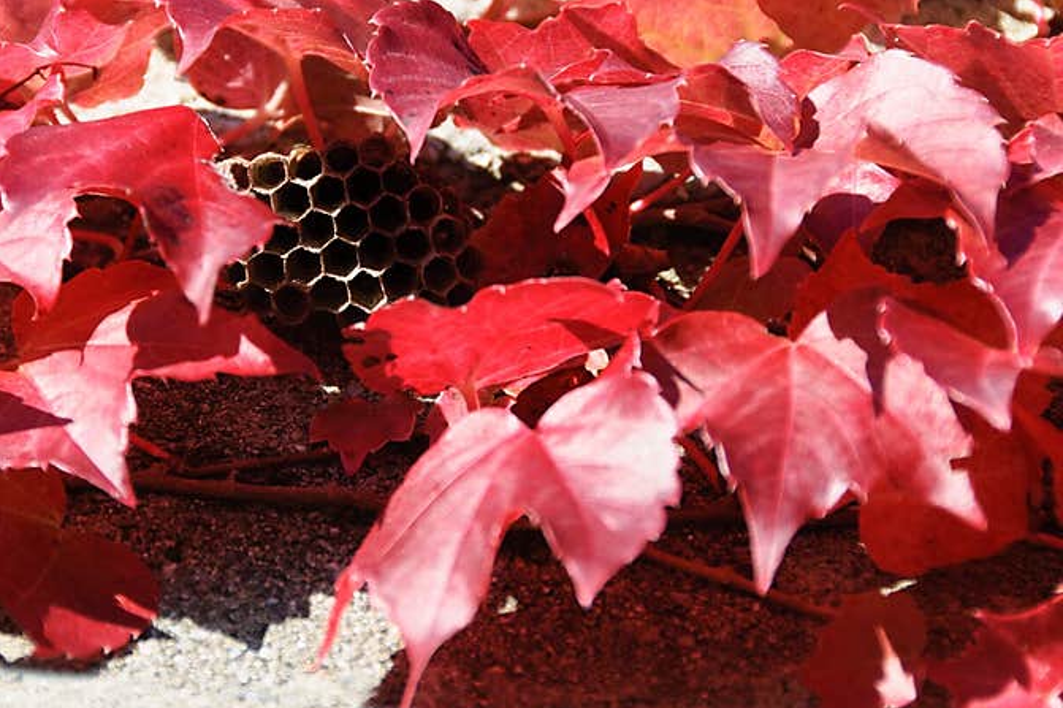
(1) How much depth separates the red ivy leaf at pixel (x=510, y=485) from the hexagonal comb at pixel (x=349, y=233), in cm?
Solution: 8.3cm
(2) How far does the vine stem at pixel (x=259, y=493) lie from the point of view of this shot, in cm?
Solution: 36.8cm
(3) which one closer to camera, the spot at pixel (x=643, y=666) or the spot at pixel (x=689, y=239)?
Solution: The spot at pixel (x=643, y=666)
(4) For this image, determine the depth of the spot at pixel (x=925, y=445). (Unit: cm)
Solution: 30.9cm
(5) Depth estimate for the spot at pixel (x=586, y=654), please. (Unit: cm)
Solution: 33.6cm
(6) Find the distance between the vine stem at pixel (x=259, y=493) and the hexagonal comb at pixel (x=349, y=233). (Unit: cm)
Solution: 4.7cm
